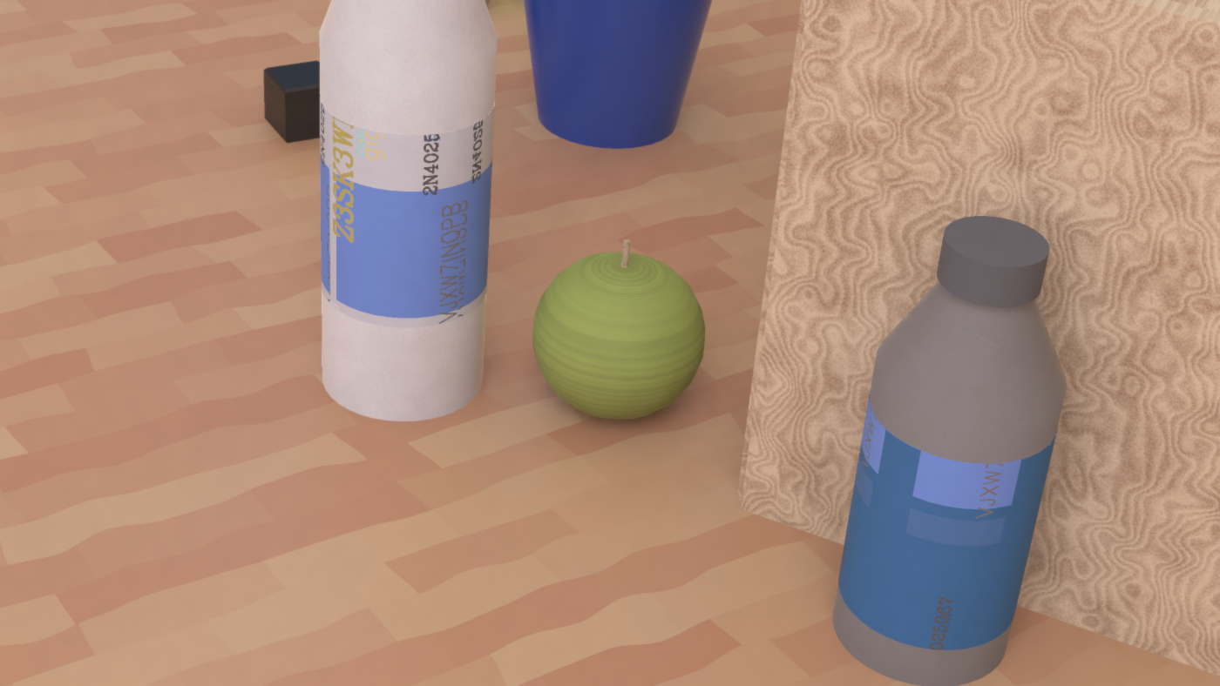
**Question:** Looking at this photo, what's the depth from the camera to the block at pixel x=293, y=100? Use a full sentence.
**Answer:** The camera is separated from the block at pixel x=293, y=100 by 34.8 inches.

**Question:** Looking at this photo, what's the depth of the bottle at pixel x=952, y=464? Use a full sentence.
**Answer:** The camera is separated from the bottle at pixel x=952, y=464 by 22.2 inches.

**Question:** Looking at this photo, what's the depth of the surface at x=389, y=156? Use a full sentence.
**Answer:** The camera is separated from the surface at x=389, y=156 by 25.7 inches.

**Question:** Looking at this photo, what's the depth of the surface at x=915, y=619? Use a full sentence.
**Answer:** The camera is separated from the surface at x=915, y=619 by 23.4 inches.

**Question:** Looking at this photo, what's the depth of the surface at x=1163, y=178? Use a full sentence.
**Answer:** The camera is separated from the surface at x=1163, y=178 by 21.9 inches.

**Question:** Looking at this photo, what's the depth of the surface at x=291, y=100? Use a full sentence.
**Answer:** The camera is separated from the surface at x=291, y=100 by 34.7 inches.

